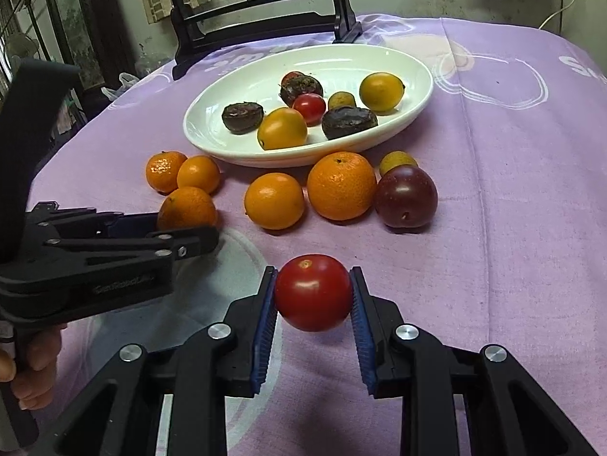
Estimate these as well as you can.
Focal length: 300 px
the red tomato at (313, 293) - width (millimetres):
28
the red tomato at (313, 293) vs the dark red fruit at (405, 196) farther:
dark red fruit
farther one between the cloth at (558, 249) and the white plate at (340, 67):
white plate
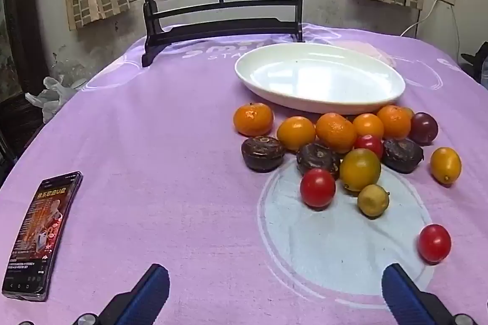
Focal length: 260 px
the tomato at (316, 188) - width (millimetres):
29
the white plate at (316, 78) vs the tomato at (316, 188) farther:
white plate
